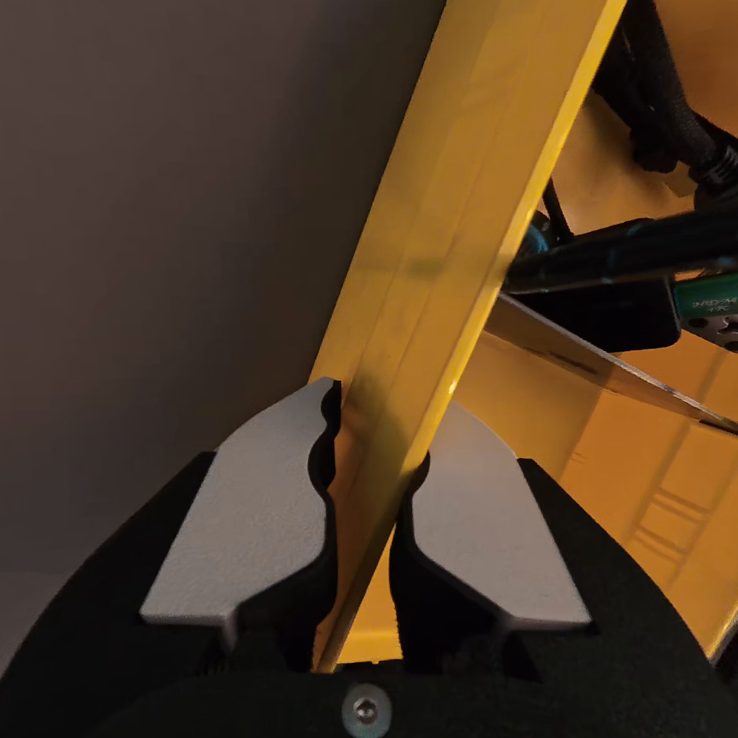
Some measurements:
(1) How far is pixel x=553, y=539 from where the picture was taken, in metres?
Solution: approx. 0.072 m
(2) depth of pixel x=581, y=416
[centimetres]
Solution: approx. 24.6 cm
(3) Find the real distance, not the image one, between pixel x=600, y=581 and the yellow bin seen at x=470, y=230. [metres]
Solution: approx. 0.076 m
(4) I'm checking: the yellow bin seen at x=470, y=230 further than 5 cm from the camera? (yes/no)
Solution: yes
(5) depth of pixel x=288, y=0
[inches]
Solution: approx. 5.9 in
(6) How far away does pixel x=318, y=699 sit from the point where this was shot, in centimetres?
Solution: approx. 4.7 cm
